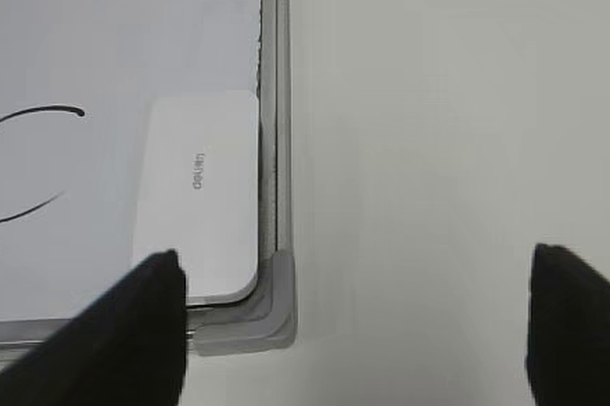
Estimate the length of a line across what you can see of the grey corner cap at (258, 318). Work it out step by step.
Physical size ≈ 3.1 cm
Edge pixels: (242, 300), (284, 347)
Apparent size = √((284 - 242)² + (347 - 300)²) = 63 px
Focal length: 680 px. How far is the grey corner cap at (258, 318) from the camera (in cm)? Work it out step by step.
Depth = focal length × physical size / apparent size = 680 × 3.1 / 63 = 33.5 cm
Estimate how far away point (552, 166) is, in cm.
41.3
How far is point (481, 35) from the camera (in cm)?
48.3
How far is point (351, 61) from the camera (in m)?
0.466
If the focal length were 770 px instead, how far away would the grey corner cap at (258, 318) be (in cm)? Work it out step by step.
Depth = focal length × physical size / apparent size = 770 × 3.1 / 63 = 37.9 cm
